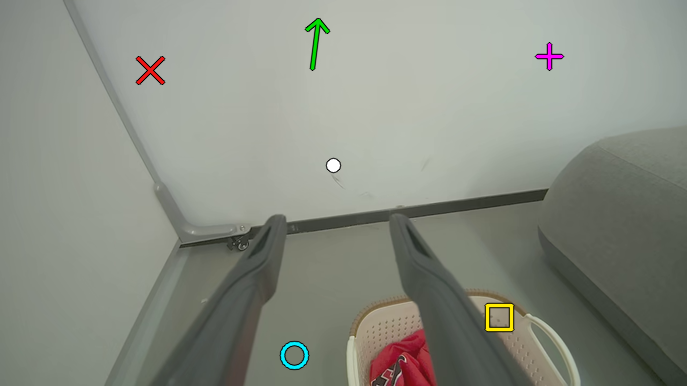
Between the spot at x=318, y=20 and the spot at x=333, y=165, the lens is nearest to the spot at x=318, y=20.
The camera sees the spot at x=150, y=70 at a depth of 594mm.
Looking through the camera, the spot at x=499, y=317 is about 463mm away.
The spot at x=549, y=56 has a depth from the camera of 647mm.
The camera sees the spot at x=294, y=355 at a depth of 560mm.
